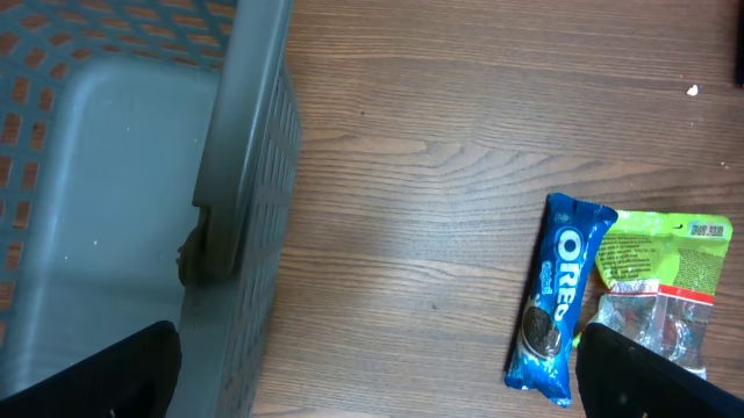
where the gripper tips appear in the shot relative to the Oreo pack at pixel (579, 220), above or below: below
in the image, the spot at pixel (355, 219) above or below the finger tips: above
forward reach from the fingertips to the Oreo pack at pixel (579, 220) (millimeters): 253
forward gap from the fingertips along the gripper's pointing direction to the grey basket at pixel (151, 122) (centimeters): 31
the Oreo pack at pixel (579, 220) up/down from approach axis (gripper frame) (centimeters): down 10
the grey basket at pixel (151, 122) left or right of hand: left
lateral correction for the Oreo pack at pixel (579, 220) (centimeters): right 20
